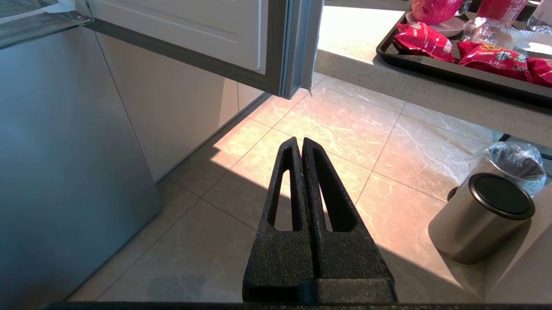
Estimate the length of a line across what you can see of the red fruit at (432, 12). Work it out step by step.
Actual size ≈ 7.5 cm
Opposite edges: (412, 12), (455, 12)
Size in pixels = 455 - 412 = 43 px
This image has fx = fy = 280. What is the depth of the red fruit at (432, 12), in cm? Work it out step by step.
Depth = focal length · actual size / size in pixels = 280 · 7.5 / 43 = 48.8 cm
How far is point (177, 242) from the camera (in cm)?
108.8
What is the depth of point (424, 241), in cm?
114.6
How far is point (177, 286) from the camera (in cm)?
96.9
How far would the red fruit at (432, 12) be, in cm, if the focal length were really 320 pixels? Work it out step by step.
Depth = focal length · actual size / size in pixels = 320 · 7.5 / 43 = 55.8 cm
